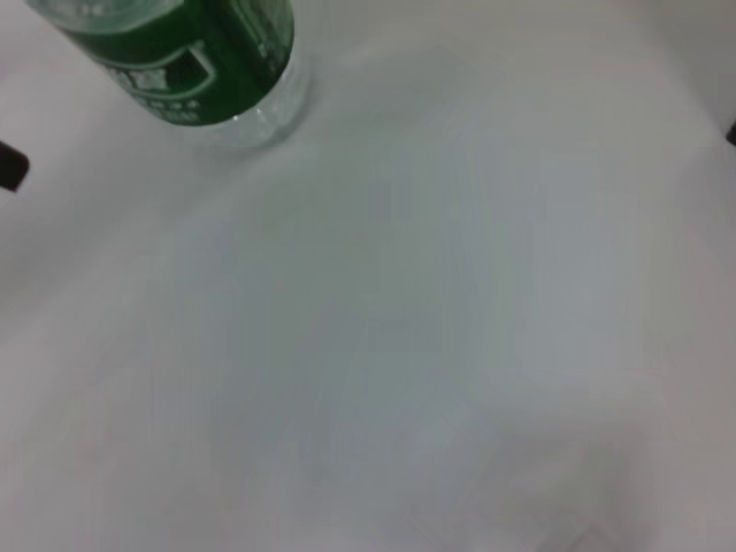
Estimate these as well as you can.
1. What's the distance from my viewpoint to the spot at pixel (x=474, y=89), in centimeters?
The spot at pixel (x=474, y=89) sits about 24 centimeters away.
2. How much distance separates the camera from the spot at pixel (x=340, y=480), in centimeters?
21 centimeters.
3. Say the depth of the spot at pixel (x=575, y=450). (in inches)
Depth: 8 inches.
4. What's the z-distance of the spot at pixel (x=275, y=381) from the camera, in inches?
Somewhere near 9 inches.
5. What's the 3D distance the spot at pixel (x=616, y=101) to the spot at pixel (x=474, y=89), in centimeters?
approx 5 centimeters
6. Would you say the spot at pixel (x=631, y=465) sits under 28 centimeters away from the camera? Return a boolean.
true
